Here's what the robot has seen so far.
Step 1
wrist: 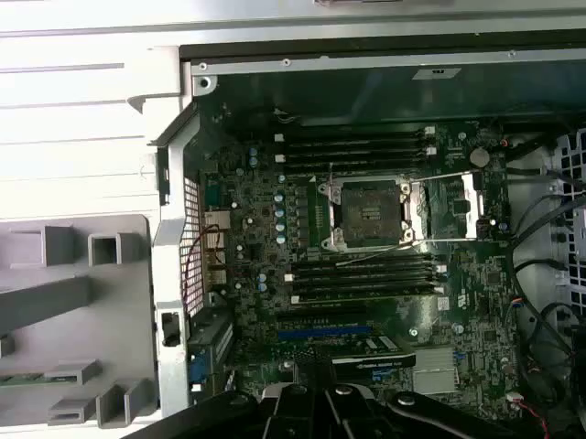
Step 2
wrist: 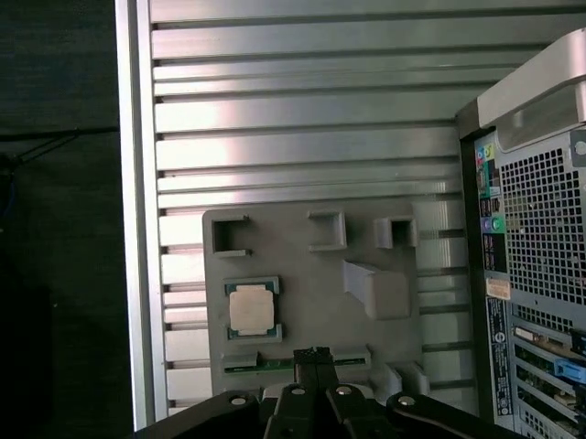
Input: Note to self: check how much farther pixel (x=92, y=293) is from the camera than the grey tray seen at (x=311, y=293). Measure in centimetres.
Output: Roughly 82.8 cm
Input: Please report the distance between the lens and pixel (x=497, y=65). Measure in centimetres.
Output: Roughly 39.0 cm
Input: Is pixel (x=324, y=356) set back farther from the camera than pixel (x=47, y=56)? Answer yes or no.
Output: No
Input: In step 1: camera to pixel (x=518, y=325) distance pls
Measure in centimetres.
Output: Roughly 37.4 cm
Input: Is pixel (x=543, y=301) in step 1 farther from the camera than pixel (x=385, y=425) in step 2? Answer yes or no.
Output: Yes
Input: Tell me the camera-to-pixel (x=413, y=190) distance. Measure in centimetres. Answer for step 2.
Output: Roughly 38.5 cm
